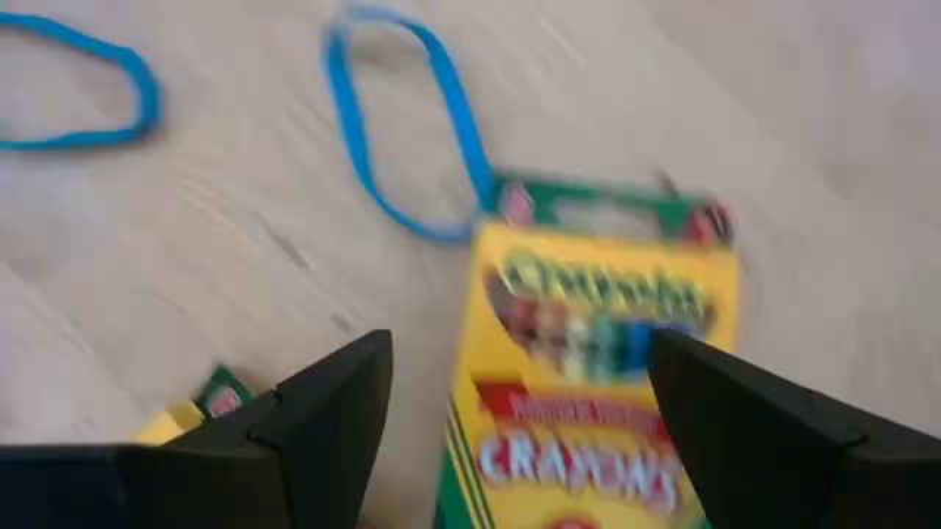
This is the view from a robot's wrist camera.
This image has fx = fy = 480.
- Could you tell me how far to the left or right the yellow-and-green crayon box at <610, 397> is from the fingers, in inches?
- right: 1 in
